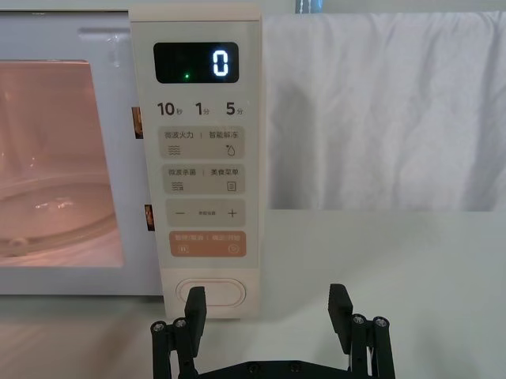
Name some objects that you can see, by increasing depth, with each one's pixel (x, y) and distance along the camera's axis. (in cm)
1. white microwave oven: [130, 164]; 22.0 cm
2. white cloth curtain: [364, 111]; 54.6 cm

